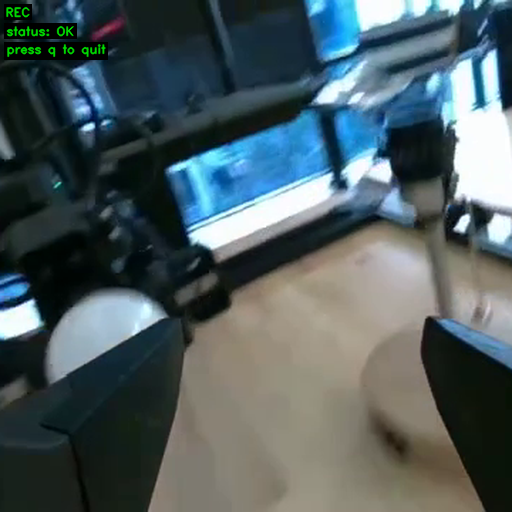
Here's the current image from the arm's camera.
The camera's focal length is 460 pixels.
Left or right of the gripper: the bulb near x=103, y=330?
left
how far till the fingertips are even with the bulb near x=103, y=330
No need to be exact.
~9 cm
